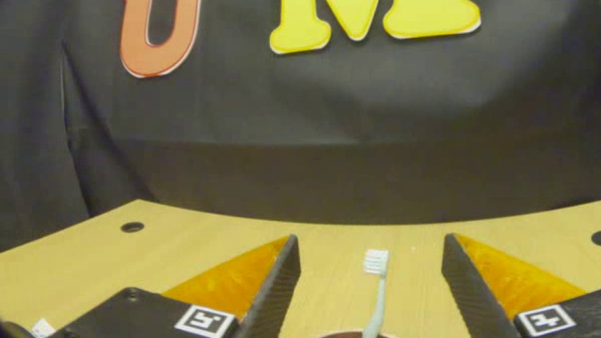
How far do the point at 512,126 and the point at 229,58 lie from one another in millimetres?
503

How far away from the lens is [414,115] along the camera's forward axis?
0.453 m

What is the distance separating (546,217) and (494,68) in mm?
315

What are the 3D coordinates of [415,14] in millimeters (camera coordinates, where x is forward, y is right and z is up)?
(404, 167, 259)

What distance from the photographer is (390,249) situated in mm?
489

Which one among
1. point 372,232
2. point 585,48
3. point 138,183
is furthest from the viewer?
point 138,183

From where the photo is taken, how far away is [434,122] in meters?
0.446

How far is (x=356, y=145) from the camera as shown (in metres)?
0.506

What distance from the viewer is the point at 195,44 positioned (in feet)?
1.874

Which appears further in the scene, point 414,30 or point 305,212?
point 305,212

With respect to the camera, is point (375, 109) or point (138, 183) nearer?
point (375, 109)

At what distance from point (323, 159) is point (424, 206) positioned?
7.69 inches

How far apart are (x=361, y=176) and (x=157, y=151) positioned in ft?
1.477

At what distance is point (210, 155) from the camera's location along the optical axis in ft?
2.019

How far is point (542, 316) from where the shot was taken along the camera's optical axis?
64 millimetres

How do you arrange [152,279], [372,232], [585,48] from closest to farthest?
1. [585,48]
2. [152,279]
3. [372,232]

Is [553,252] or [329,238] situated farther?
[329,238]

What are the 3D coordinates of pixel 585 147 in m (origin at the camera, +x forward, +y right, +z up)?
(0.370, 0.453, 0.010)

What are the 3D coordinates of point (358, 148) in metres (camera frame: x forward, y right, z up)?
(0.507, 0.093, 0.036)

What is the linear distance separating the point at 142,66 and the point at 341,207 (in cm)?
54.4

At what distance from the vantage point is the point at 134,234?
613 mm

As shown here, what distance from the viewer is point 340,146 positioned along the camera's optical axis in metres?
0.516

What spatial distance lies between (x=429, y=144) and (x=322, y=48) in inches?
9.64
